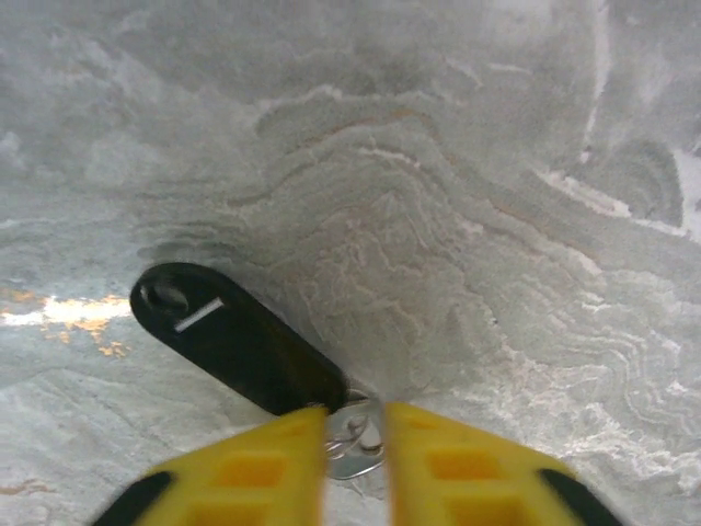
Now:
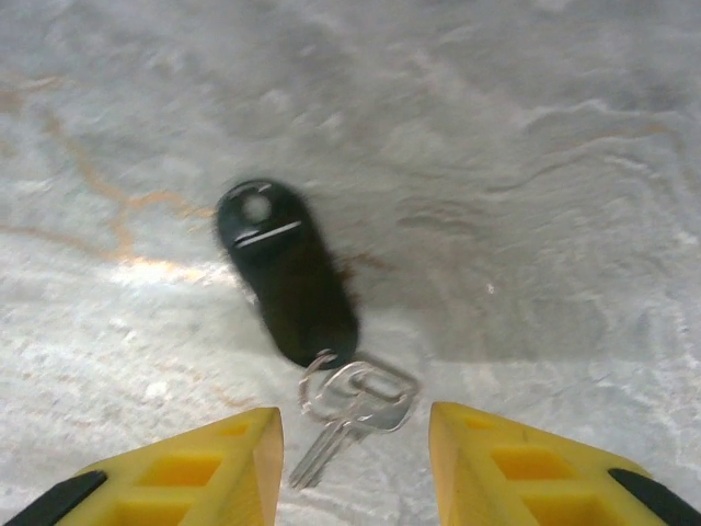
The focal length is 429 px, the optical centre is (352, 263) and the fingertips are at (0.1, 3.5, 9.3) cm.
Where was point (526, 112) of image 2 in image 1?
[249, 108]
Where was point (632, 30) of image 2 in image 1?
[342, 2]
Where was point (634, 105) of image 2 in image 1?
[372, 88]
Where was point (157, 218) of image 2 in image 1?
out of view
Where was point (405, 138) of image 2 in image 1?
[112, 155]
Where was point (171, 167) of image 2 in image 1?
out of view
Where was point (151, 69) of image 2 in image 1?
out of view
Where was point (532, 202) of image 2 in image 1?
[290, 209]
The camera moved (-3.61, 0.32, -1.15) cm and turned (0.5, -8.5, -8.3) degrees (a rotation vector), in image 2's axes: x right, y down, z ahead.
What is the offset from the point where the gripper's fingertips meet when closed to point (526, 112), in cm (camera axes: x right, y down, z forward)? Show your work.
Match in image 1: (249, 108)
Lens distortion: small
With the camera's turn undone = (249, 108) rotated by (-0.5, 8.5, 8.3) degrees = (337, 107)
Shift in x = 337 - 526 = -189 px
Pixels from centre = 337 - 352 = -15 px
Depth = (focal length × move right - pixels from centre × move ahead) / shift = (429 × (-3.61) - (-15) × (-1.15)) / (-189) = (-1548.69 - 17.25) / (-189) = -1565.94 / (-189) = 8.3 cm
Right of the camera = (x - centre x) × depth / focal length = (526 - 352) × 8.3 / 429 = 3.4 cm
Down from the camera = (y - centre y) × depth / focal length = (112 - 263) × 8.3 / 429 = -2.9 cm
Offset = (right, down, depth) - fingertips = (3.4, -2.9, 8.3) - (0.1, 3.5, 9.3) = (3.3, -6.4, -1.0) cm
Between the fingers? no
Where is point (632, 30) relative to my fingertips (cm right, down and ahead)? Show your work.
Match in image 1: (342, 2)
Lens distortion: small
With the camera's turn undone = (342, 2) rotated by (-0.5, 8.5, 8.3) degrees = (444, 9)
Shift in x = 444 - 632 = -188 px
Pixels from centre = 444 - 352 = 92 px
Depth = (focal length × move right - pixels from centre × move ahead) / shift = (429 × (-3.61) - 92 × (-1.15)) / (-188) = (-1548.69 - (-105.8)) / (-188) = -1442.89 / (-188) = 7.7 cm
Right of the camera = (x - centre x) × depth / focal length = (632 - 352) × 7.7 / 429 = 5.0 cm
Down from the camera = (y - centre y) × depth / focal length = (30 - 263) × 7.7 / 429 = -4.2 cm
Offset = (right, down, depth) - fingertips = (5.0, -4.2, 7.7) - (0.1, 3.5, 9.3) = (4.9, -7.7, -1.6) cm
Between the fingers? no
